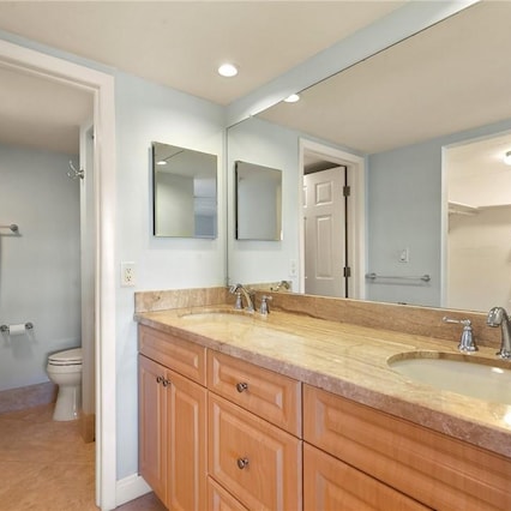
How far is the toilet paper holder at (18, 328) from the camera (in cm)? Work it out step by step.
Opposite edges: (0, 330), (34, 327)
Real size ≈ 27.6 cm
Apparent size = √((34 − 0)² + (330 − 327)²) = 34 px
Focal length ≈ 350 px
Depth = focal length × real size ÷ apparent size = 350 × 27.6 ÷ 34 = 284.1 cm
